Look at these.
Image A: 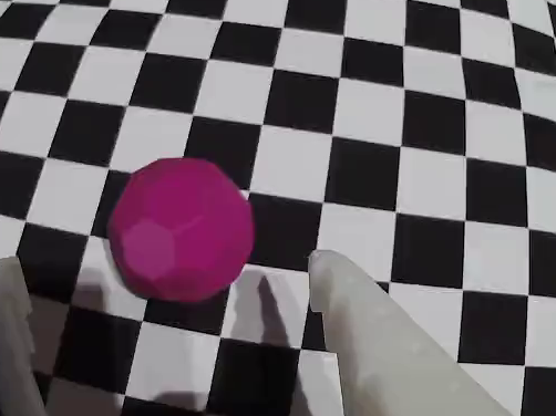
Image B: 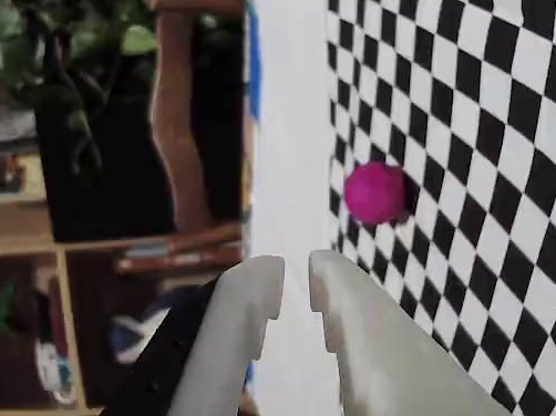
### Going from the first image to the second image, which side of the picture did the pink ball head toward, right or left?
right

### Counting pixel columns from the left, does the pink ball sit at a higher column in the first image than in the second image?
no

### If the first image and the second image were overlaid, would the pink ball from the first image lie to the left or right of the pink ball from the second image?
left

